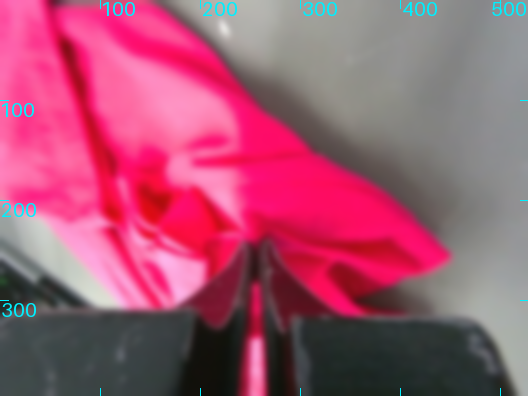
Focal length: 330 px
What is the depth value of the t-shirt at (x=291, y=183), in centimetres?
14.5 centimeters
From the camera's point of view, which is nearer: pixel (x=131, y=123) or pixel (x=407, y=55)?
pixel (x=407, y=55)
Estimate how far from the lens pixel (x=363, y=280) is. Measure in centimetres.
16.3 centimeters
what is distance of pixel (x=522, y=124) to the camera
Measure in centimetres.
11.6 centimeters
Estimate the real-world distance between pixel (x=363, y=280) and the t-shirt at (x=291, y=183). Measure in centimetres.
6.3 centimeters
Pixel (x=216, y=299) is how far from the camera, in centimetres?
8.2 centimeters
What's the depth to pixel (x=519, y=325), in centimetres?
14.2 centimeters
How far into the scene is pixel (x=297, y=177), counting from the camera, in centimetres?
14.5 centimeters
